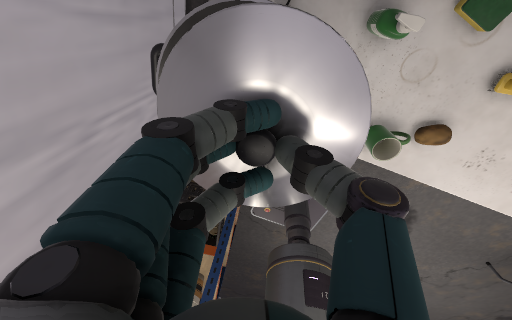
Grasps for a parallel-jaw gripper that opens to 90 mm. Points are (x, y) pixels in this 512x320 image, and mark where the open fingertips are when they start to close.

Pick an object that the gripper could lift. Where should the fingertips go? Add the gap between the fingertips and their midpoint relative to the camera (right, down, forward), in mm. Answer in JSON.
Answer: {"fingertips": [[394, 33], [411, 7]], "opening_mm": 44, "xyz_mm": [285, -269, 390]}

